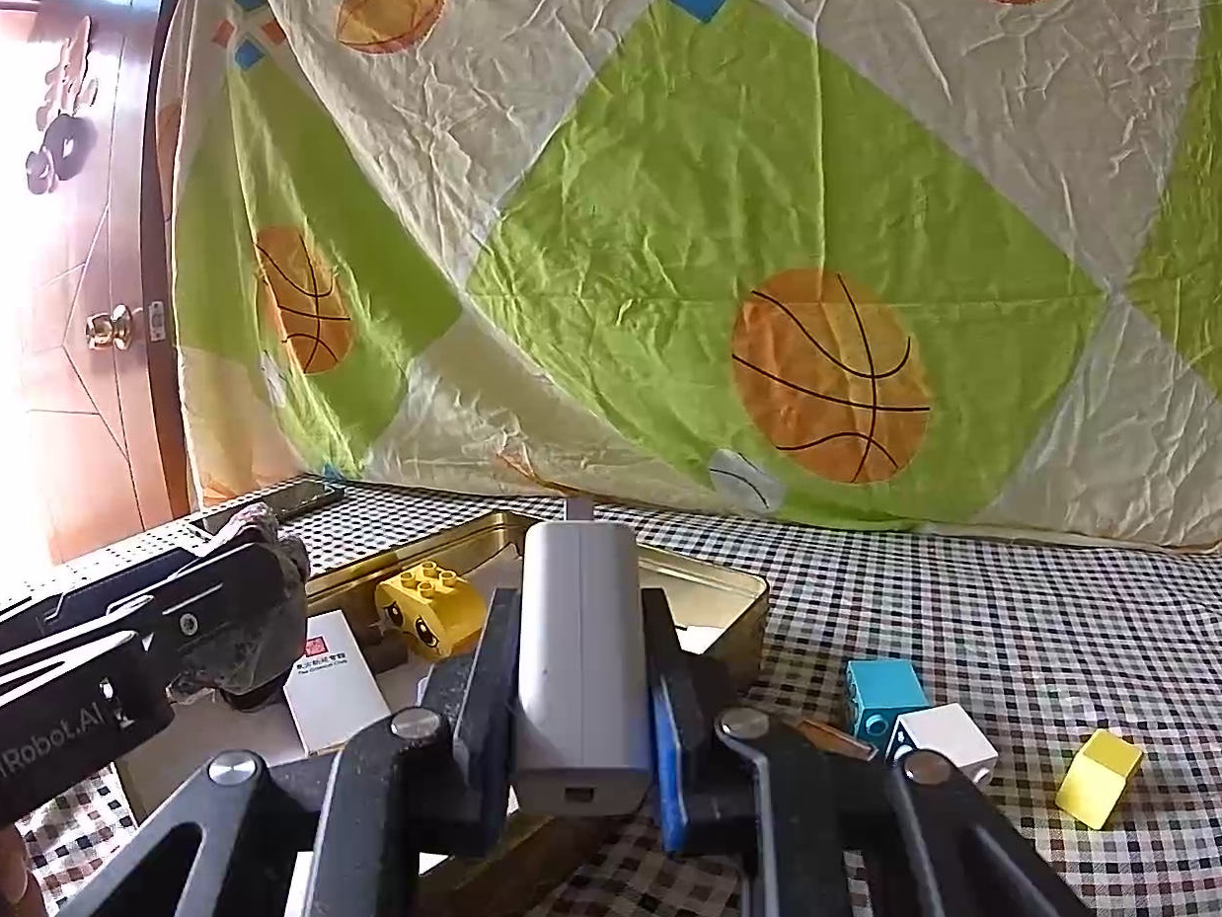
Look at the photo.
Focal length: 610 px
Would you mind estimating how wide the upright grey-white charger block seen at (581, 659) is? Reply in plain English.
It's about 20 mm across.
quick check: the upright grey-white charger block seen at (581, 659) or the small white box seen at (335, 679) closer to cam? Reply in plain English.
The upright grey-white charger block, I think.
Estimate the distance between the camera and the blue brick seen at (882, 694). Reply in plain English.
The blue brick seen at (882, 694) sits about 221 mm away.
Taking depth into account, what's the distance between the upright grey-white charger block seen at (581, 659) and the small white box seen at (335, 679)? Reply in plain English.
The distance is about 189 mm.
